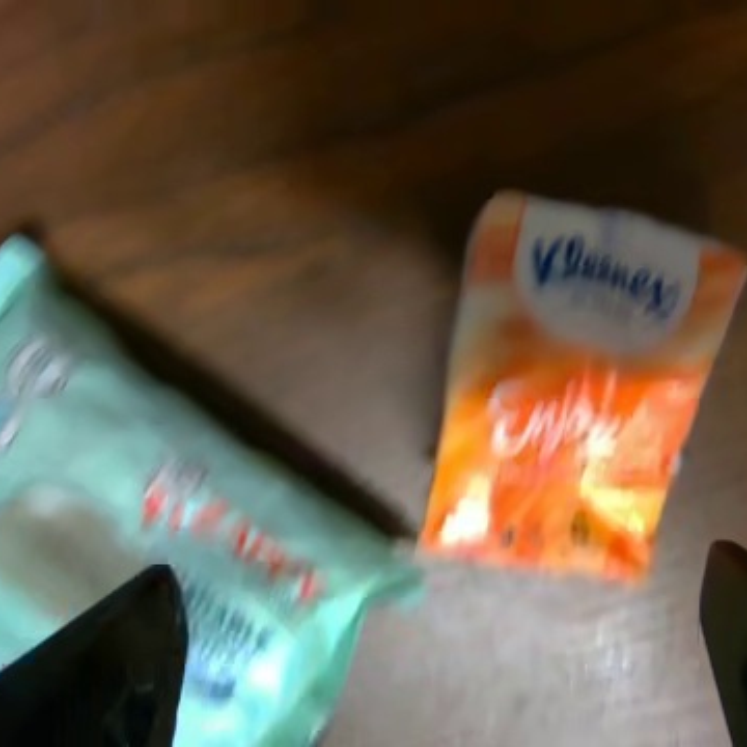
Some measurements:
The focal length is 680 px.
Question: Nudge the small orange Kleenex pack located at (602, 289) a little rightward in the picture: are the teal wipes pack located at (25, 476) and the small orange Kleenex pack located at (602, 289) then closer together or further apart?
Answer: Further apart

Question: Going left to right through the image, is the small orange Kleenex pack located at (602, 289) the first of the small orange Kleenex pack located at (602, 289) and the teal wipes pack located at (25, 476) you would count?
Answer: No

